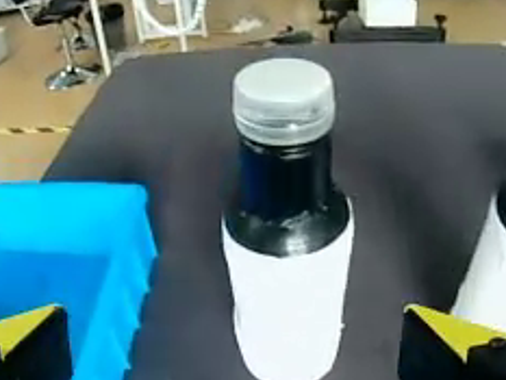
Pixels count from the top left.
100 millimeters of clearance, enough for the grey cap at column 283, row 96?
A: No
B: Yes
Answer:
B: Yes
